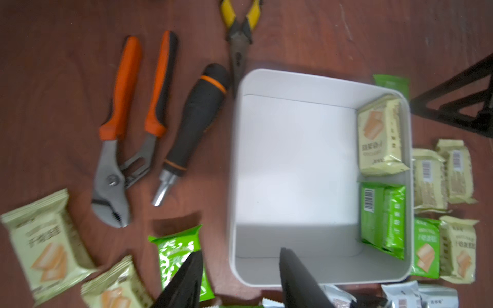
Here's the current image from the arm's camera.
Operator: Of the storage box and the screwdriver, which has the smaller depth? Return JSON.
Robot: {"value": "screwdriver"}
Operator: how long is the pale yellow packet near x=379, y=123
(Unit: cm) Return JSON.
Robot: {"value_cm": 8.5}
